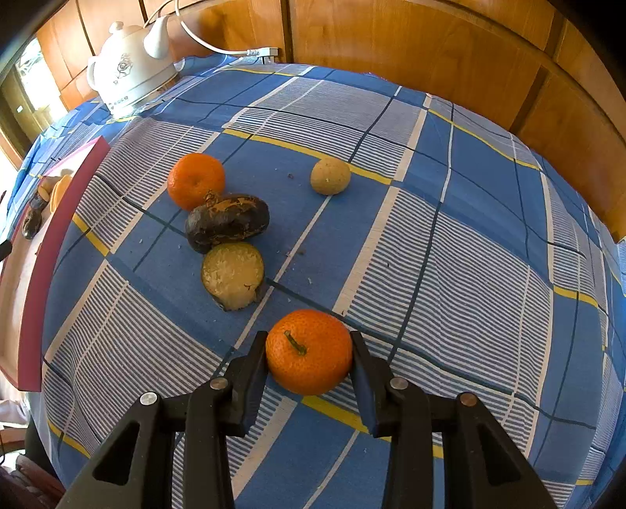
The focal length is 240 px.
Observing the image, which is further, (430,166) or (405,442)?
(430,166)

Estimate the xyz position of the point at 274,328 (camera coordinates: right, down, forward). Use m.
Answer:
(-0.015, 0.024, 0.103)

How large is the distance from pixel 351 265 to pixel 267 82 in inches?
11.09

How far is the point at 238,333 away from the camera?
0.12 metres

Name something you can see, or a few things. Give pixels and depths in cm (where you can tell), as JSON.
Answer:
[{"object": "dark fruit", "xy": [227, 222], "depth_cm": 10.7}, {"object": "checked cloth", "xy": [470, 235], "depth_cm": 14.7}, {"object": "tangerine", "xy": [309, 351], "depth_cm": 9.2}, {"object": "pink-rimmed tray", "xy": [43, 270]}, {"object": "small tan ball", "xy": [331, 175], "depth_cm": 15.1}, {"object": "cut pale slice", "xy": [233, 276], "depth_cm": 11.4}]

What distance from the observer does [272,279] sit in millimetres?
139

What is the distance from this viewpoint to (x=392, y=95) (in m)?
0.22

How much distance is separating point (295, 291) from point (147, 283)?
102 millimetres

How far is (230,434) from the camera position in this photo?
0.06 m

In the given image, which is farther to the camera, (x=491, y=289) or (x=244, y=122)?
(x=244, y=122)

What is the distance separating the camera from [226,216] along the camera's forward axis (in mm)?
107

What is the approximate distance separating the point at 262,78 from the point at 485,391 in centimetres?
41.1

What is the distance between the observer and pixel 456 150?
185 millimetres

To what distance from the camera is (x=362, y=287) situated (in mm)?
135

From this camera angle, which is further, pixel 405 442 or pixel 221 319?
pixel 221 319

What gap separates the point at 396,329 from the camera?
124mm

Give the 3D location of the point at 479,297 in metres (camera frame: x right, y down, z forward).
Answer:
(0.114, 0.016, 0.129)

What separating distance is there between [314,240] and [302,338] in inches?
2.81
